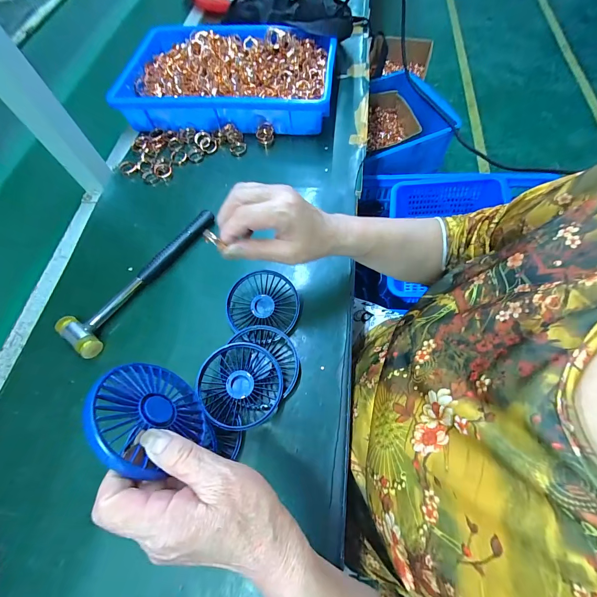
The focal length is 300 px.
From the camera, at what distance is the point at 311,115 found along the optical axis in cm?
46.1

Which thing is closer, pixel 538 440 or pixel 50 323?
pixel 538 440

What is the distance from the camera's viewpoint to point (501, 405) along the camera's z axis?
0.582 ft

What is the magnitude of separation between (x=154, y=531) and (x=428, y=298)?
0.274m

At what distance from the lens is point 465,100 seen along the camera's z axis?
4.987 ft

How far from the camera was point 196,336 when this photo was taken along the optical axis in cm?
37.9

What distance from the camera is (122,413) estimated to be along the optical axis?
20.4 cm

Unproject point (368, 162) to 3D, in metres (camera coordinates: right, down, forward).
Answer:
(0.252, -0.486, 1.078)

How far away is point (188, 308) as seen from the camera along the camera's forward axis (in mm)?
392

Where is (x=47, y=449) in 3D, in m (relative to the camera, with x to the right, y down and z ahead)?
(-0.268, 0.162, 0.322)

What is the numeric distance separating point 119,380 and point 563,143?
2.097 m

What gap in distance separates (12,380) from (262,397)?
1.001 ft

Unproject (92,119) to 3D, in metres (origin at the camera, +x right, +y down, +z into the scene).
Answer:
(-0.435, -0.377, 0.635)

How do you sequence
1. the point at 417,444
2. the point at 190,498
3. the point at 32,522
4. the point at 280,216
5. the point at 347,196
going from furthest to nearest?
the point at 347,196, the point at 32,522, the point at 280,216, the point at 417,444, the point at 190,498

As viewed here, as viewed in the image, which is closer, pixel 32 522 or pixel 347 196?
pixel 32 522

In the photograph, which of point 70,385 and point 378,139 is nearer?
point 70,385

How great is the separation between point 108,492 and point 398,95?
148.2 cm

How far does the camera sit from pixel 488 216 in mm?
315

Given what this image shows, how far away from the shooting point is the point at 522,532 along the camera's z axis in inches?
5.75

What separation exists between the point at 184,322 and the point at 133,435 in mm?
199

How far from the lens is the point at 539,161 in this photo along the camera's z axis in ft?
4.855

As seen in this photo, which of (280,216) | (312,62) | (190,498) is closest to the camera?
(190,498)

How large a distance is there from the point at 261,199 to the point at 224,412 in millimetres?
218
